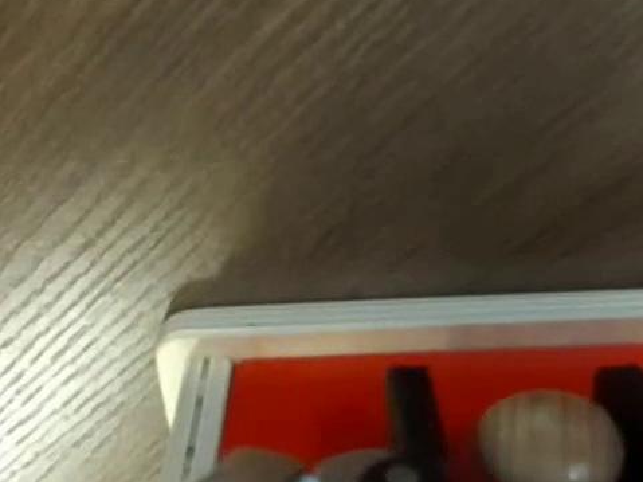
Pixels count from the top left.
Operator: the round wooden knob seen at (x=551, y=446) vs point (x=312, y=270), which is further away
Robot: point (x=312, y=270)
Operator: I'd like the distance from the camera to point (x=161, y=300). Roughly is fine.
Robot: 22 centimeters
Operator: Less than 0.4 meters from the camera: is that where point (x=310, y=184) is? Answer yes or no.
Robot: yes
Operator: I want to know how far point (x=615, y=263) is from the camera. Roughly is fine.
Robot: 21 centimeters
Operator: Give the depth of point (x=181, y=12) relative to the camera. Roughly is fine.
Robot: 19 centimeters
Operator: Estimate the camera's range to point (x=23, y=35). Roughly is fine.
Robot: 19 centimeters
